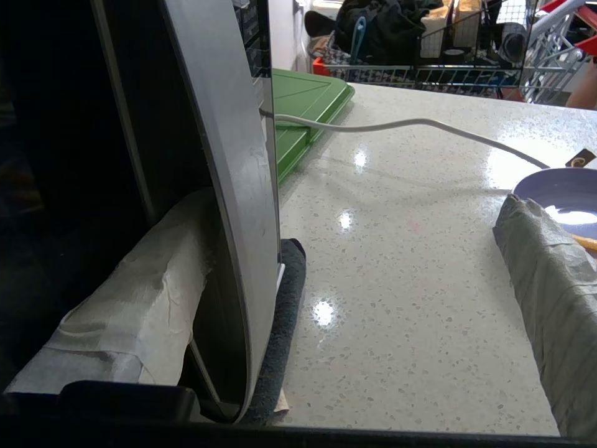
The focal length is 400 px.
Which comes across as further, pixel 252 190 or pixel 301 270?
pixel 301 270

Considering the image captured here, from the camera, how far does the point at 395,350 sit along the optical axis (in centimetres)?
27.5

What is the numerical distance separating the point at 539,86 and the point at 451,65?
22.6cm

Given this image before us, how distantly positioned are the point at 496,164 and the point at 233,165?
1.481 feet

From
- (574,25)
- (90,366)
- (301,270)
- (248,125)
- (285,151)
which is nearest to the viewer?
(90,366)

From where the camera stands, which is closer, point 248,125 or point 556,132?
point 248,125

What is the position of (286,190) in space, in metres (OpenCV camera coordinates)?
(-0.013, -0.035, 0.425)

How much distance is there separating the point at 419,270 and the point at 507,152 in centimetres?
25.9

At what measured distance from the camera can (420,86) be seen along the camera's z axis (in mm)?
1037

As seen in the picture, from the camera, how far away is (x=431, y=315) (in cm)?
29.7

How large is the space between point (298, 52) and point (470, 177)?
3.798 feet

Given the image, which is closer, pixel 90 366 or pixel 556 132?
pixel 90 366

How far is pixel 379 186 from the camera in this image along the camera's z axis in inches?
16.88

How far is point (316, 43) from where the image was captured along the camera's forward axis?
123.5 cm

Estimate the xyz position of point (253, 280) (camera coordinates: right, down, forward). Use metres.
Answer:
(-0.013, 0.016, 0.114)

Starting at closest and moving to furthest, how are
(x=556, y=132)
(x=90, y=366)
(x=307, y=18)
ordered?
(x=90, y=366) → (x=556, y=132) → (x=307, y=18)

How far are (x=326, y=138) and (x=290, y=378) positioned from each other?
1.078 feet

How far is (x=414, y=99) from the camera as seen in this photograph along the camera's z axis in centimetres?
61.8

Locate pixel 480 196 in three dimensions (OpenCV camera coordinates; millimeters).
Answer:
(193, -29, 415)

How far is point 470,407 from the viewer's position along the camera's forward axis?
24.0 centimetres

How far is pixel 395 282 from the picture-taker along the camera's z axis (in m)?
0.323

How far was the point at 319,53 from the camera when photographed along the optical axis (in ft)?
3.808

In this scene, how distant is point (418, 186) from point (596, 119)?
0.369 metres
